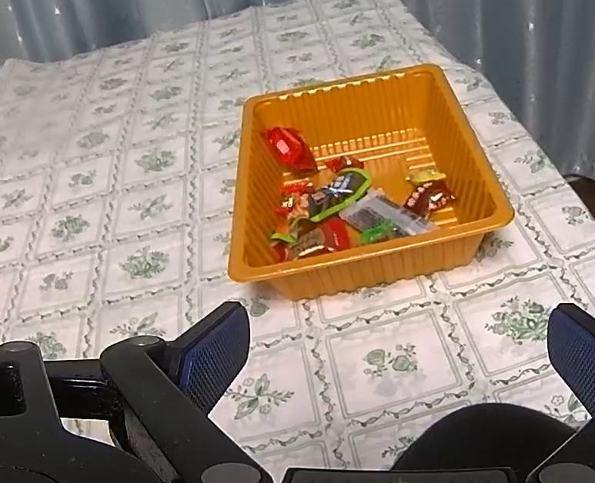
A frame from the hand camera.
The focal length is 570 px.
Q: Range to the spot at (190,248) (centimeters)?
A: 55.1 centimetres
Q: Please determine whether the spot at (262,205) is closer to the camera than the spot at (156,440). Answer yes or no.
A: No
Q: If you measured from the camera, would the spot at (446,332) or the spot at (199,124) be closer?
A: The spot at (446,332)
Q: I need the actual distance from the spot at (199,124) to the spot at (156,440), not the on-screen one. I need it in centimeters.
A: 67.6 centimetres
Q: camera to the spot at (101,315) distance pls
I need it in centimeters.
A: 50.9 centimetres
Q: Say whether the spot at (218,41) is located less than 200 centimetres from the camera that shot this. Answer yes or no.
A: Yes
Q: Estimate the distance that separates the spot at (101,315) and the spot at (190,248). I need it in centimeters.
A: 10.8 centimetres
